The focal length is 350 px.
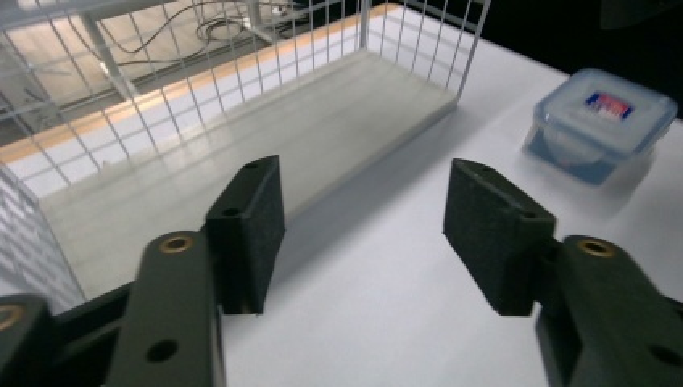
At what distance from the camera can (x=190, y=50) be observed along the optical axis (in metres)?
1.747

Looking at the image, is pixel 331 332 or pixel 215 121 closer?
pixel 331 332

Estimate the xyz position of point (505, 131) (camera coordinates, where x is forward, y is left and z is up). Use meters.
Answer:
(0.383, -0.179, 0.069)

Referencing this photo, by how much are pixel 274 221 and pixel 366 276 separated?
175 mm

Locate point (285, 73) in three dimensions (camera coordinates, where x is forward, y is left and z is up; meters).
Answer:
(0.428, 0.068, 0.148)

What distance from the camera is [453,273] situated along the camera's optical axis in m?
0.267

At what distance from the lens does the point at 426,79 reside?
41.8 cm

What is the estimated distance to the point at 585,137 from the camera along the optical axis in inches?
12.08

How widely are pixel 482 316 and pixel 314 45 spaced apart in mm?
398

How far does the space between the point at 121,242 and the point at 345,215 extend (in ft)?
0.567

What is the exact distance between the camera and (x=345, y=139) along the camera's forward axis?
342mm

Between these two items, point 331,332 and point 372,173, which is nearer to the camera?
point 331,332

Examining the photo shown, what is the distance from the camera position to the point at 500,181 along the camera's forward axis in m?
0.091

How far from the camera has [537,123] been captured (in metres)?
0.331

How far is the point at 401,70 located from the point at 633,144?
0.811 ft

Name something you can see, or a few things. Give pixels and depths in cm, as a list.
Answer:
- smaller lidded container (601, 121): 31.6 cm

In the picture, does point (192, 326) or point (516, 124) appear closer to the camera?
point (192, 326)

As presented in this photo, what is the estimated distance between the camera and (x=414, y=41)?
1.651 feet
